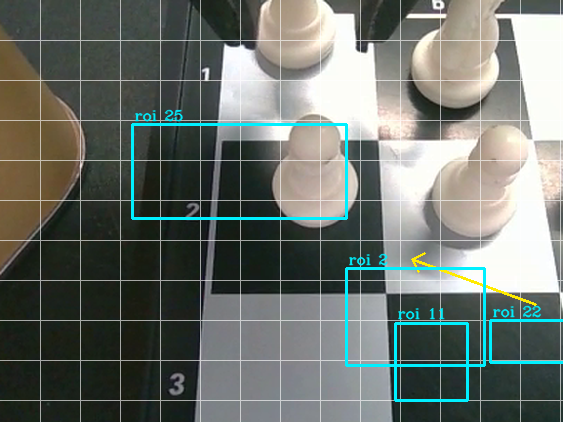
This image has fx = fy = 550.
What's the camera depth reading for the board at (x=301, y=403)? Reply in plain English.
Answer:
9.1 cm from the camera.
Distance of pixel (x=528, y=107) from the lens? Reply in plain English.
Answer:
That's 10.9 cm.
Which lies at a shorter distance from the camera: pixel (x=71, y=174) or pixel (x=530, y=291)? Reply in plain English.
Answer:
Pixel (x=530, y=291) is closer.
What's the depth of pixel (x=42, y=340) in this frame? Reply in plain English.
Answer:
11.4 cm, roughly.
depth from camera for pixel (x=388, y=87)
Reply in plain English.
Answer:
Maybe 11.4 cm.
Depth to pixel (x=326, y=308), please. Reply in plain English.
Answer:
Around 9.7 cm.
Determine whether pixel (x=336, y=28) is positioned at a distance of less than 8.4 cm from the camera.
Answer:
No
